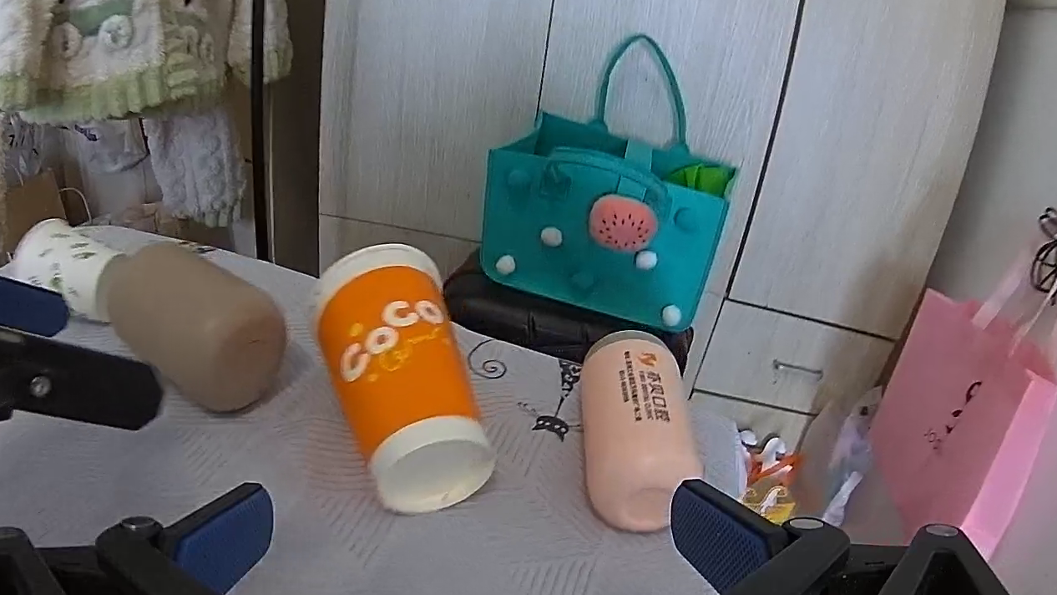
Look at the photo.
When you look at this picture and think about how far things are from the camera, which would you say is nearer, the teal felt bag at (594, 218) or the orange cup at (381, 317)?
The orange cup

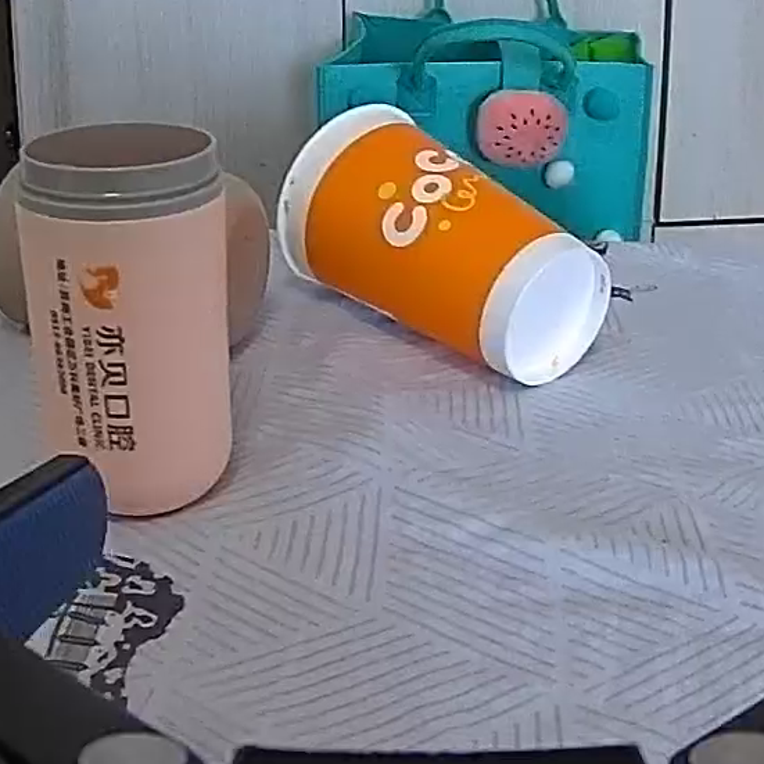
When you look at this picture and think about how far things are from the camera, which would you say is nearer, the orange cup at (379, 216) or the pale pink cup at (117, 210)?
The pale pink cup

